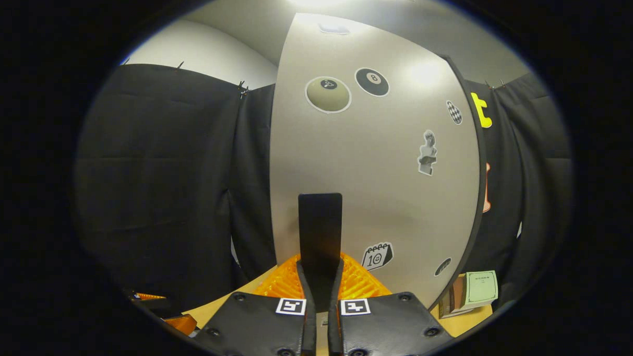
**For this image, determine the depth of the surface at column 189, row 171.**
That's 15.3 inches.

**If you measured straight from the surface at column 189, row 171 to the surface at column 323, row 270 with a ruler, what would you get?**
My estimate is 19.0 inches.

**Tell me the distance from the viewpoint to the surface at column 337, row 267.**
4.3 inches, roughly.

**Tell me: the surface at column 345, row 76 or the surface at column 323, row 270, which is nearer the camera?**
Pretty sure it's the surface at column 323, row 270.

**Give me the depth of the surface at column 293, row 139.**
Roughly 5.7 inches from the viewpoint.

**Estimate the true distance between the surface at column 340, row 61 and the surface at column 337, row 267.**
I get 9.0 inches.

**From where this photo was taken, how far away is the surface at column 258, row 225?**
The surface at column 258, row 225 sits about 19.9 inches away.

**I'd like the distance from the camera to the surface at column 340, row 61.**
Around 5.6 inches.

